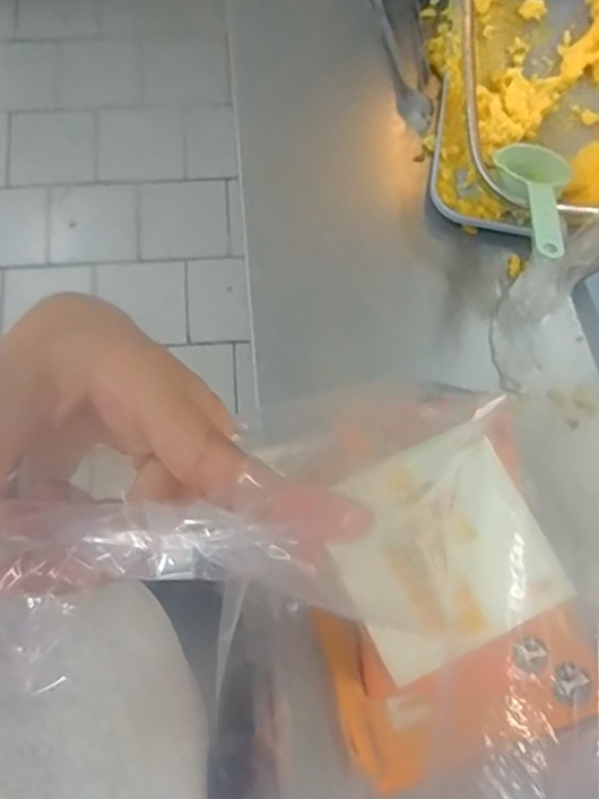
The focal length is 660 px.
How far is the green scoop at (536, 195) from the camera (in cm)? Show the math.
Edge pixels: (507, 145), (563, 255)
Real span ~ 9.6 cm
Apparent span = sqrt((563 - 507)**2 + (255 - 145)**2) = 123 px
Distance = focal length * real span / apparent span = 660 * 9.6 / 123 = 51.5 cm
